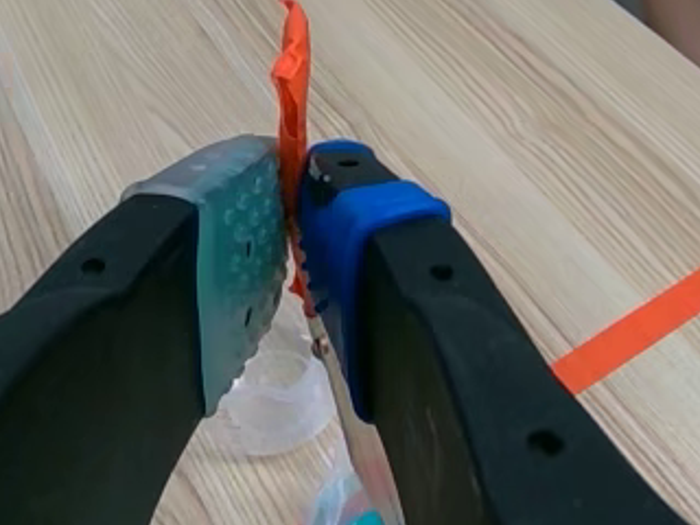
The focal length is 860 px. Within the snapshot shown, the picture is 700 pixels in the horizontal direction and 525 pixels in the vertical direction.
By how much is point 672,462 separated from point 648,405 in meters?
0.030

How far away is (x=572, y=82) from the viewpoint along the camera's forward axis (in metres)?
0.556

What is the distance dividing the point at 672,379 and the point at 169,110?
1.148 feet

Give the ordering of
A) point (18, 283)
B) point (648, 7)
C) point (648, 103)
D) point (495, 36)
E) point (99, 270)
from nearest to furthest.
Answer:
point (99, 270) < point (18, 283) < point (648, 103) < point (495, 36) < point (648, 7)

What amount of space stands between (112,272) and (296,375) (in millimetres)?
371

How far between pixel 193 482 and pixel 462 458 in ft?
1.262

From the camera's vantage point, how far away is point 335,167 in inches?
4.63

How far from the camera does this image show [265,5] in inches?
24.26

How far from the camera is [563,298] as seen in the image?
0.474 m

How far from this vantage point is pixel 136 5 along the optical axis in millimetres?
625

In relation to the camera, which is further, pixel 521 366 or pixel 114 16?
pixel 114 16

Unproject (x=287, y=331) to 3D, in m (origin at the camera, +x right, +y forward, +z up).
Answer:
(-0.033, 0.467, -0.036)

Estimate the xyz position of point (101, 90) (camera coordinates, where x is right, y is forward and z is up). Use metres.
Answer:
(-0.170, 0.580, 0.117)

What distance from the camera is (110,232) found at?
0.096m

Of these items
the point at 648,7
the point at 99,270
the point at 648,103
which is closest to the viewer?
the point at 99,270

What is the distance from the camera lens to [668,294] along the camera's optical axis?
46.9 cm

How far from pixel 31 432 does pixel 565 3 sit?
1.933 ft

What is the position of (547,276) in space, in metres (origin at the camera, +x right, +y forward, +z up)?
(0.111, 0.481, -0.007)

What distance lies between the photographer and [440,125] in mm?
544

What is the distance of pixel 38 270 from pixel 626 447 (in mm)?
337

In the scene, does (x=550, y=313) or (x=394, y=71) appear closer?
(x=550, y=313)

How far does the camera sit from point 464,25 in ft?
1.940

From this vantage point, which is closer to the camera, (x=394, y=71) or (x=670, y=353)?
(x=670, y=353)
